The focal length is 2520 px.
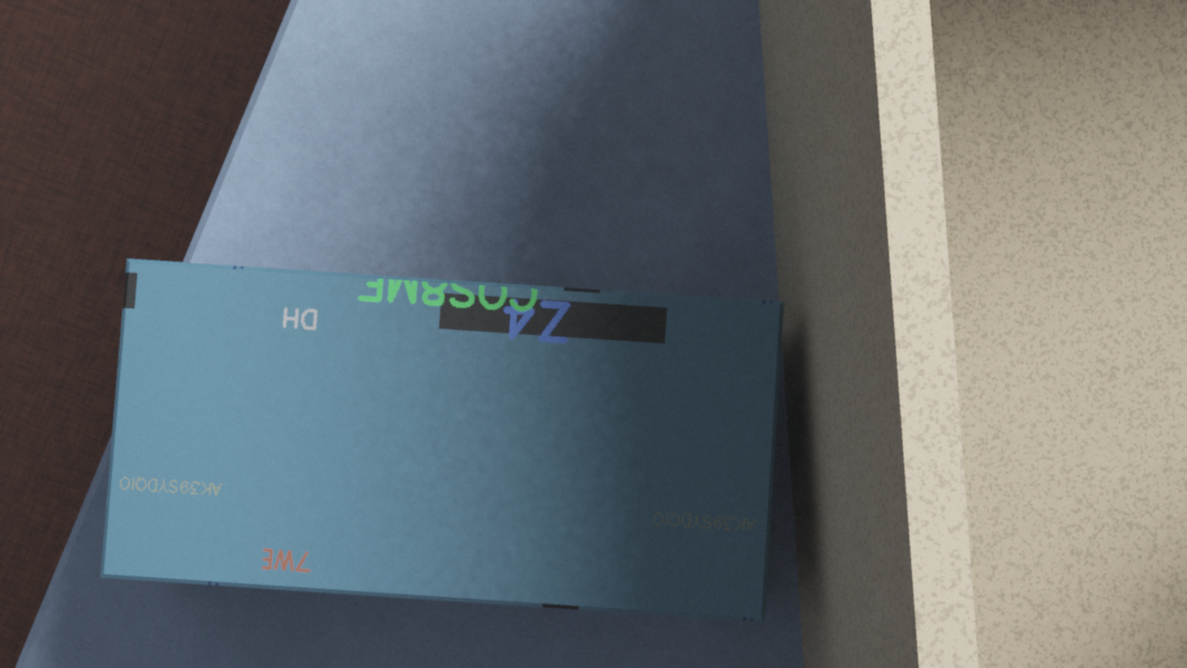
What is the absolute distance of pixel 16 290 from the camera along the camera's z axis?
49.79 inches

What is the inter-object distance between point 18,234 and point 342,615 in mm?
739

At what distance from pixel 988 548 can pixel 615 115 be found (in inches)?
5.16

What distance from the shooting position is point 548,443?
1.647 feet

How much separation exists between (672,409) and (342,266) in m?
0.11

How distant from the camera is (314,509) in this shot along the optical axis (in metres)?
0.50

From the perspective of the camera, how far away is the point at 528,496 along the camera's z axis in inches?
19.73

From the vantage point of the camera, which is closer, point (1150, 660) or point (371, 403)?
point (371, 403)

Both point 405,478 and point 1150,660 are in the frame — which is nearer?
point 405,478

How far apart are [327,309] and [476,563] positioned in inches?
2.32

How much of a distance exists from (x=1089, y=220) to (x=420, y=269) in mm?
154

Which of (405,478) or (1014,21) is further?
(1014,21)

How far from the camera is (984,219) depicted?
0.58m

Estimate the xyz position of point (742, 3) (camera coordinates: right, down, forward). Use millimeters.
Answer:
(35, -77, 587)

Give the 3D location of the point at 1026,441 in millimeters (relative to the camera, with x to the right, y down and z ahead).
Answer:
(99, 24, 574)

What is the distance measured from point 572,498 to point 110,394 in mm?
795

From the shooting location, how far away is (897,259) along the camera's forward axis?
1.180ft

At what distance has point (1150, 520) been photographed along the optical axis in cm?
57.2

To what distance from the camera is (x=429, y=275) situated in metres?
0.58

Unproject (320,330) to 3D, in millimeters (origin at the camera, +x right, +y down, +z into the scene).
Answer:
(-55, -1, 504)

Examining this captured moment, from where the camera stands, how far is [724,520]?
1.642 feet
